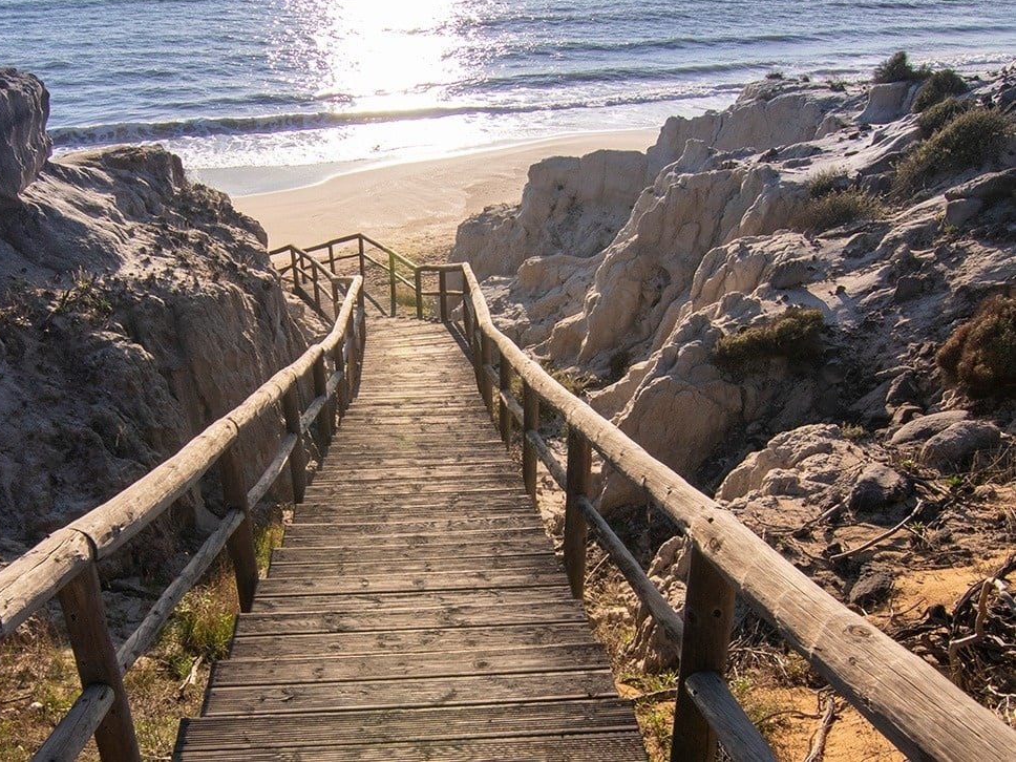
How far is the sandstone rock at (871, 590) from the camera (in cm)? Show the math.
Edges: (850, 588), (892, 588)
Real span: about 23.0 cm
Span in the image = 892 - 850 = 42 px
Focal length: about 750 px
Distance from the camera = focal length * real span / span in the image = 750 * 23.0 / 42 = 410.7 cm
